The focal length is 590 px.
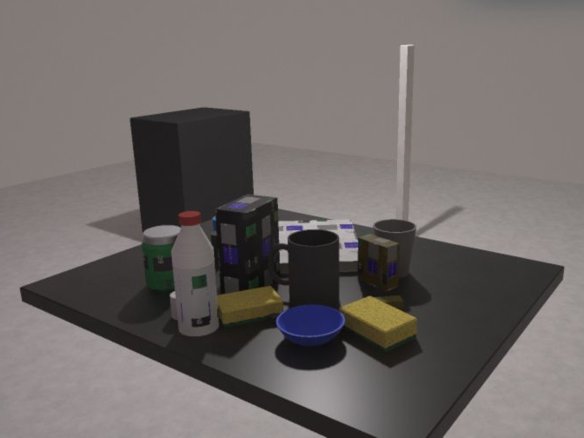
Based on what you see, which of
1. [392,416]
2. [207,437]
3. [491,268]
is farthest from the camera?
[207,437]

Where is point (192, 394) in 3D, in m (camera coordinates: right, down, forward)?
(-0.362, 0.640, 2.174)

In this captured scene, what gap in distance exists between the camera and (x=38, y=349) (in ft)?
8.297

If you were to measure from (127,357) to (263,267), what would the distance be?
1.632 metres

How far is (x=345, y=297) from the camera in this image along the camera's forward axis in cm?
97.9

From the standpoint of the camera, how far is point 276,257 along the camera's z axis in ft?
3.435

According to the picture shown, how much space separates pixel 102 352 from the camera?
2487mm

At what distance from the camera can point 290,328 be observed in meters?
0.866

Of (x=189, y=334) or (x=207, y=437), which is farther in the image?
(x=207, y=437)

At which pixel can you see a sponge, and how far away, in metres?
(248, 306), 0.898 metres

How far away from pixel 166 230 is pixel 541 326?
2.068 m

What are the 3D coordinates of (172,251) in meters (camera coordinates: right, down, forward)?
(-0.170, 0.047, 0.852)

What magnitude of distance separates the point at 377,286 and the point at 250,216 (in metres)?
0.252

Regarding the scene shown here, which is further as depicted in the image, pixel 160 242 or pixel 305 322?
pixel 160 242

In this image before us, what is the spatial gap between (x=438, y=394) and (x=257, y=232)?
0.405 meters

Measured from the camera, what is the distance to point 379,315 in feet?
2.771

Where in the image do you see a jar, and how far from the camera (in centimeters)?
(159,256), 100.2 centimeters

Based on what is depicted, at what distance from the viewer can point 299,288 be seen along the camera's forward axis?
940 mm

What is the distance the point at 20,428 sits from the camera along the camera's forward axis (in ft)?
6.651

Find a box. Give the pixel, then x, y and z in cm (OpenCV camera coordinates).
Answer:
[247, 242], at (-7.2, 3.9, 95.5)
